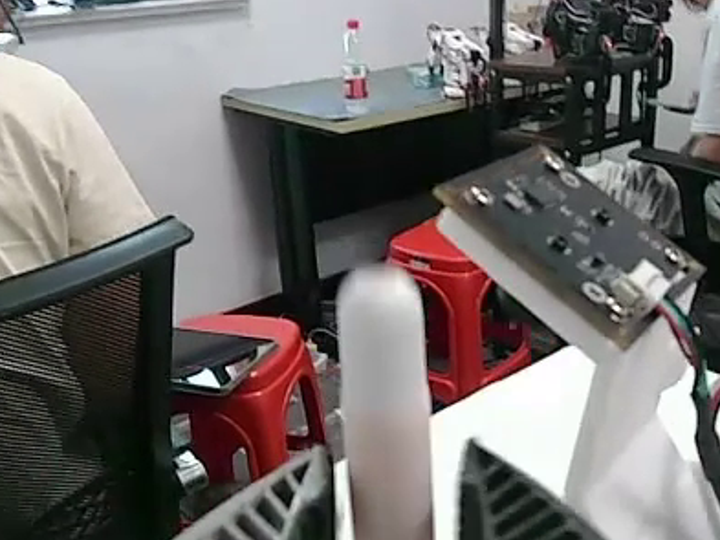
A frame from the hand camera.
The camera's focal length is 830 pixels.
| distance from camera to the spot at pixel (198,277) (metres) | 2.57 |
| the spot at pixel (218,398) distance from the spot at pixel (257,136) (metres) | 1.27 |
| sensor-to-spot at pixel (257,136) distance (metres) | 2.58 |
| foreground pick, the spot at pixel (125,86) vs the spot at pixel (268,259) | spot at pixel (125,86) |
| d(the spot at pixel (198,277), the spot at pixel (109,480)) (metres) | 1.85 |
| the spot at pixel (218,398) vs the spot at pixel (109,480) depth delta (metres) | 0.75 |
